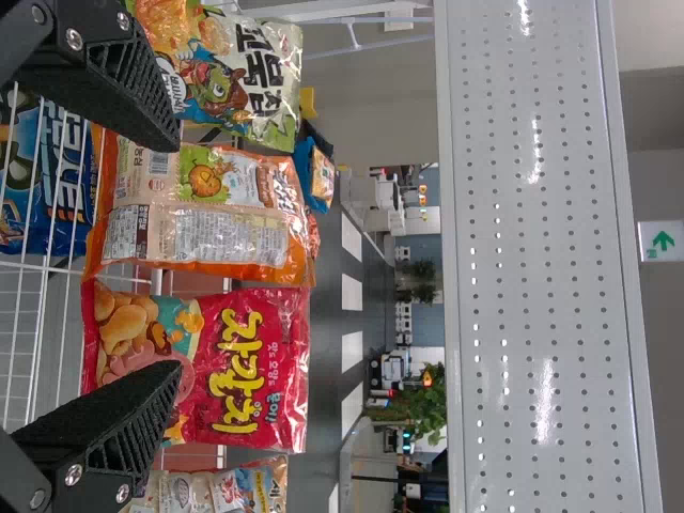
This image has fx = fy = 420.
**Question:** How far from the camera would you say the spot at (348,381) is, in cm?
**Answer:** 643cm.

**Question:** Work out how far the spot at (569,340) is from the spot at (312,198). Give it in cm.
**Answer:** 130cm.

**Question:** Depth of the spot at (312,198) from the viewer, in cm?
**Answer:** 163cm.

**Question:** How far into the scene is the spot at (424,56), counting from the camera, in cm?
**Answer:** 164cm.

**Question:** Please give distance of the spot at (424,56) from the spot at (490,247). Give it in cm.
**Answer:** 144cm.

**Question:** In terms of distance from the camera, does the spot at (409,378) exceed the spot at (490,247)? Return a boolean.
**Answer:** True

